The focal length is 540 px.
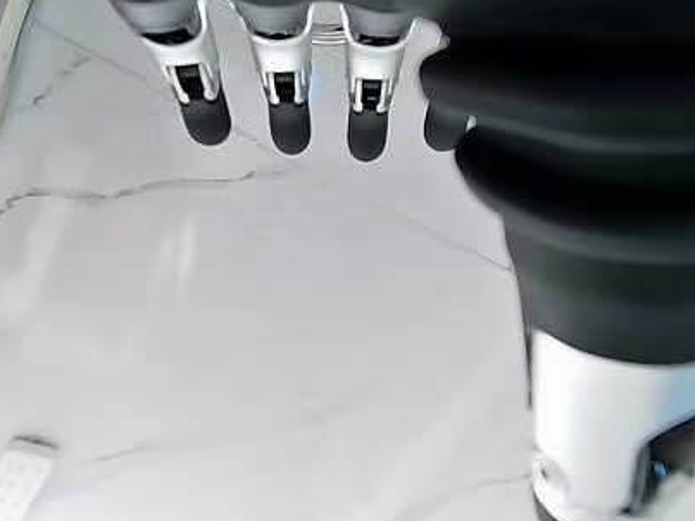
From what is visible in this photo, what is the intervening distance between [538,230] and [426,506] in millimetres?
1043

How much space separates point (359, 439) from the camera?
2.876ft

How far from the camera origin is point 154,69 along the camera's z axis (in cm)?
57.3

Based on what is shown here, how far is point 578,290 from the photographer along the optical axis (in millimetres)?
65

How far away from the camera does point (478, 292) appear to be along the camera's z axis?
2.539ft

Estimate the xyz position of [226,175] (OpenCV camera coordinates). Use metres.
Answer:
(-0.144, -0.102, 0.639)

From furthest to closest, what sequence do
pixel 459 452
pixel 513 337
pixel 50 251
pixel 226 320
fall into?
pixel 459 452, pixel 513 337, pixel 226 320, pixel 50 251

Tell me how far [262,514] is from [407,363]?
38.2 centimetres

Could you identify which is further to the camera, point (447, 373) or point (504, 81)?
point (447, 373)

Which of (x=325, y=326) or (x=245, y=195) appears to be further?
(x=325, y=326)

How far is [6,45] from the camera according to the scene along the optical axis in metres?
0.515

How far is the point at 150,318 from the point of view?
2.339 ft

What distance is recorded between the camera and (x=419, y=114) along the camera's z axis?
0.638 metres

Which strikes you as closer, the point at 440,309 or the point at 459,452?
the point at 440,309

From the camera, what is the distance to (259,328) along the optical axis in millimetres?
745

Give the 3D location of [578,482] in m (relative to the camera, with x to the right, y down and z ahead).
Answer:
(0.041, 0.040, 0.093)

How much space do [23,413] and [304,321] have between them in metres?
0.400

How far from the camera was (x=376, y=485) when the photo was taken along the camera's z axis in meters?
0.936

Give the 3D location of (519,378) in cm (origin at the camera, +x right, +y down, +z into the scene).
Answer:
(28.8, 19.8, 87.3)

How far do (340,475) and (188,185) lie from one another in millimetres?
559

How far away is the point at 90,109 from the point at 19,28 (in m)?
0.093

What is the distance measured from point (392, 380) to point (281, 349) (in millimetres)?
184

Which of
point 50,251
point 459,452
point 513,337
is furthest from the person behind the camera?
point 459,452
